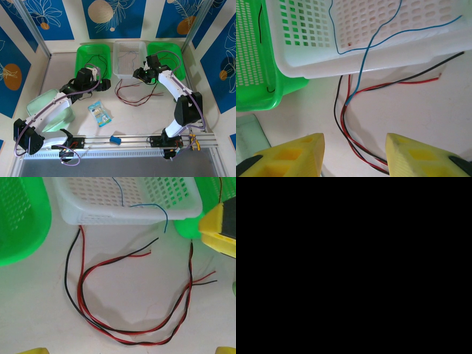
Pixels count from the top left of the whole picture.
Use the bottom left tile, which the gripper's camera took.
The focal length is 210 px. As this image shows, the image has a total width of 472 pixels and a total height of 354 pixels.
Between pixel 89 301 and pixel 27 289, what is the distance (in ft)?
0.29

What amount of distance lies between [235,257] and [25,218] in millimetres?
269

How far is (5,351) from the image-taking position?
0.825 ft

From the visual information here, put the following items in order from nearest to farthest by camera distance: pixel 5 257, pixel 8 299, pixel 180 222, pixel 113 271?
pixel 5 257 < pixel 8 299 < pixel 113 271 < pixel 180 222

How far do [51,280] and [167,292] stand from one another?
0.22 metres

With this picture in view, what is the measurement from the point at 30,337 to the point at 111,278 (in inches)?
5.97

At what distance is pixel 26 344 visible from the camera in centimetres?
26.4

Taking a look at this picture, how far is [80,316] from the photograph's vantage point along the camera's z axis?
31.0 centimetres

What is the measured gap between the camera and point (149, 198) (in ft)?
1.47

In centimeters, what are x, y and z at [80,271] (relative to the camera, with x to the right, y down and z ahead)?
(-5.9, 0.9, 33.5)

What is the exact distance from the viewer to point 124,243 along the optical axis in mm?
397

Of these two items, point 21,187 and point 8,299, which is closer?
point 21,187

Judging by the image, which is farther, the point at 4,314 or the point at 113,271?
the point at 113,271

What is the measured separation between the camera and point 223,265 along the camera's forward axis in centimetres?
53.3

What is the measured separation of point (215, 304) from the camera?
0.47 metres

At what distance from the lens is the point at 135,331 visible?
342mm

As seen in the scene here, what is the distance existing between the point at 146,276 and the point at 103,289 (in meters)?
0.10

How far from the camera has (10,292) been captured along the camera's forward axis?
0.28 meters

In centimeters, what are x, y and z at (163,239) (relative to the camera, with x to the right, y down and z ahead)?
(9.9, -5.5, 45.2)

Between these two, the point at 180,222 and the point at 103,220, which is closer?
the point at 103,220

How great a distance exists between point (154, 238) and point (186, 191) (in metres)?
0.11

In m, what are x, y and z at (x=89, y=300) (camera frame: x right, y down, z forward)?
(-0.044, 0.054, 0.325)

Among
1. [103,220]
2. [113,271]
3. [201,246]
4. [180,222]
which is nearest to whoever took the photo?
[103,220]
